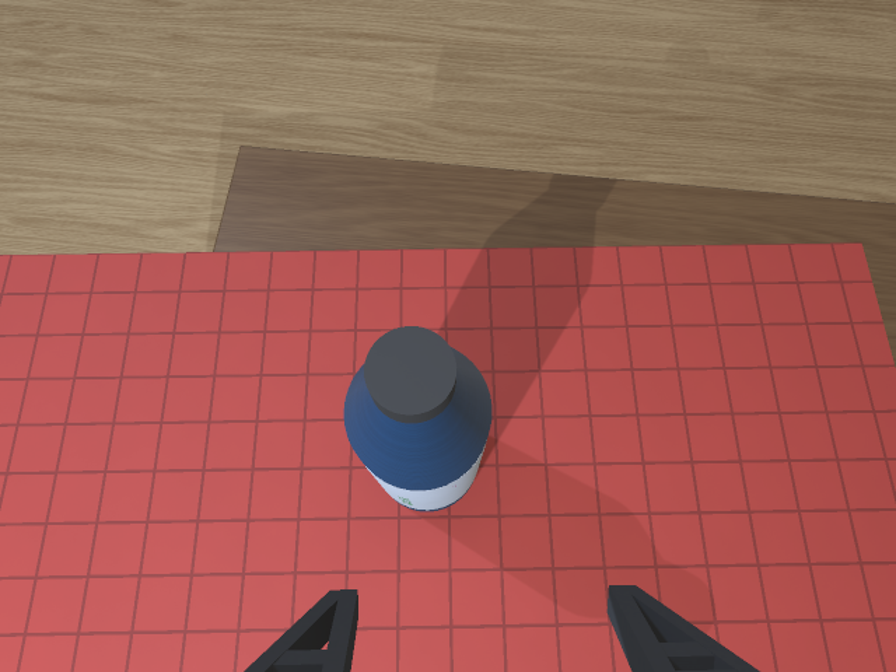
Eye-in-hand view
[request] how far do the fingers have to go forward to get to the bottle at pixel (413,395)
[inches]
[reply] 4.0 in
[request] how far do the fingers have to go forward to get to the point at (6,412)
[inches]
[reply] 11.4 in
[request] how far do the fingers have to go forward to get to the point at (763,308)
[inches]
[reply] 12.1 in
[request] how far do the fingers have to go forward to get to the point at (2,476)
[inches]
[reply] 10.6 in
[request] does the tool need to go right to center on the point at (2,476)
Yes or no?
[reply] no
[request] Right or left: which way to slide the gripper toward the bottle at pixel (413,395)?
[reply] left
